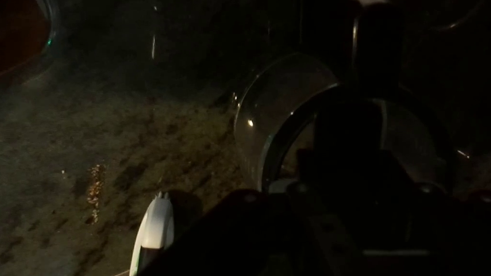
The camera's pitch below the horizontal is 71°.
